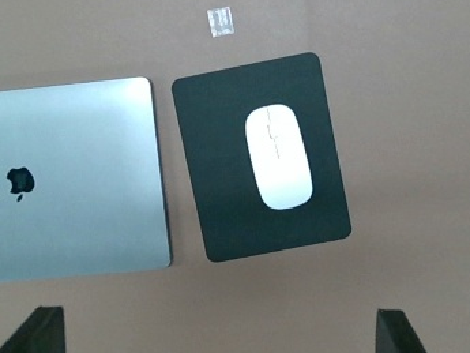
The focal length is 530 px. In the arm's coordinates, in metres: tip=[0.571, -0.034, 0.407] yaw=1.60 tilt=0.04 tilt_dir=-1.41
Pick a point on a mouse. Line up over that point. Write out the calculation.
Mouse: at (278, 157)
Going straight down, the gripper lands at: (261, 143)
Offset right in the image ≈ 0.019 m
Offset up in the image ≈ -0.016 m
Image right, in the arm's axes = (cos(yaw), sin(yaw)) = (cos(1.60), sin(1.60)) = (-0.029, 1.000)
Image up, in the arm's axes = (-sin(yaw), cos(yaw)) = (-1.000, -0.029)
Move = offset right · image right + offset up · image up = 0.019 · (-0.029, 1.000) + (-0.016) · (-1.000, -0.029) = (0.015, 0.019) m
New position = tip + move = (0.571, -0.034) + (0.015, 0.019) = (0.586, -0.015) m
Length of the move = √(0.015² + 0.019²) = 0.024 m
Lined up already (within 0.02 m)? 0.024 ≥ 0.02, so no
